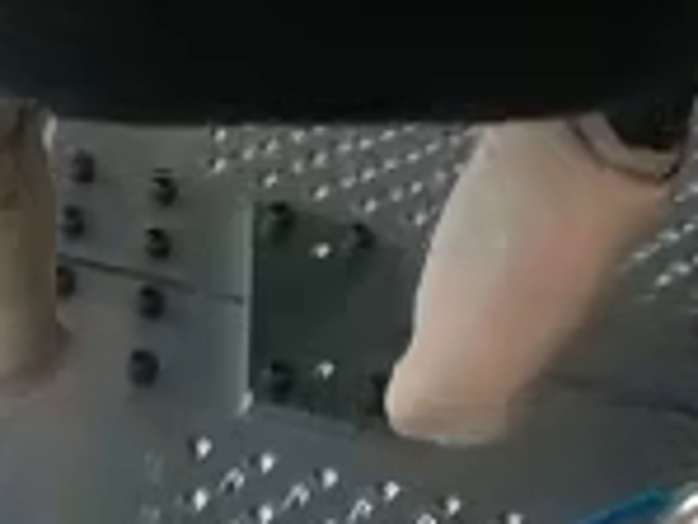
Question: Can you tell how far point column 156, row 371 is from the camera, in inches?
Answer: From where the picture was taken, point column 156, row 371 is about 17 inches away.

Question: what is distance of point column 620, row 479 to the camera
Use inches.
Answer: From the viewpoint of this photo, point column 620, row 479 is 19 inches away.

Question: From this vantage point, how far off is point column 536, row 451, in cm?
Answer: From the viewpoint of this photo, point column 536, row 451 is 48 centimetres away.

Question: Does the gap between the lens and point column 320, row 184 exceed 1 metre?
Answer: nope

